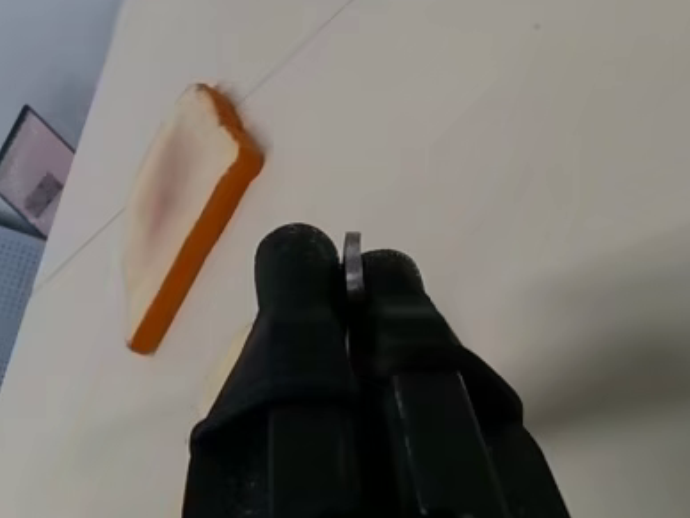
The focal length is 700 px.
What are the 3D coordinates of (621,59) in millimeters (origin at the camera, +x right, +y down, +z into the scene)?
(56, -41, 148)

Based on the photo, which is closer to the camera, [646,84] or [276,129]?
[646,84]

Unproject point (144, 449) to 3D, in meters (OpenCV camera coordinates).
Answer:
(-0.085, 0.081, 0.294)

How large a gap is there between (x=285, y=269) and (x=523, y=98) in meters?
0.101

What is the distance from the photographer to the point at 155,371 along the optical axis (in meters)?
0.313

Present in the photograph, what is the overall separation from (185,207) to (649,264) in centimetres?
22.4

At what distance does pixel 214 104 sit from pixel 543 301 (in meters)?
0.235

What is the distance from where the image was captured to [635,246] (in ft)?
0.429

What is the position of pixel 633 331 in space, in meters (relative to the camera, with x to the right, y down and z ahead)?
(0.049, 0.012, 0.126)

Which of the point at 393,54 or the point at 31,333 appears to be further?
the point at 31,333

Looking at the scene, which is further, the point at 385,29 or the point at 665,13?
the point at 385,29

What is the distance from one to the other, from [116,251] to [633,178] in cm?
37.4

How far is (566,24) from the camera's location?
0.544 feet

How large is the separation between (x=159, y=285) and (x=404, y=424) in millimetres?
257

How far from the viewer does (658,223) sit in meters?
0.129

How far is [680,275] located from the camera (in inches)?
4.81

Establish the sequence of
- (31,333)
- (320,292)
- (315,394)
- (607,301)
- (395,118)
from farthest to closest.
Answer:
(31,333) > (395,118) > (607,301) > (320,292) > (315,394)

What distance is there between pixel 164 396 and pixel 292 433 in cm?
24.7

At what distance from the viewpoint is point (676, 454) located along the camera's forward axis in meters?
0.113

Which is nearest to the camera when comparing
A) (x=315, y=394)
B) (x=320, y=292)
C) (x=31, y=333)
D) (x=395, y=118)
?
(x=315, y=394)

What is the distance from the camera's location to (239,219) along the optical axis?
28.9 centimetres

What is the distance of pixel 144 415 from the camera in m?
0.305

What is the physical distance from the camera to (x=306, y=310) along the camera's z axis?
79mm
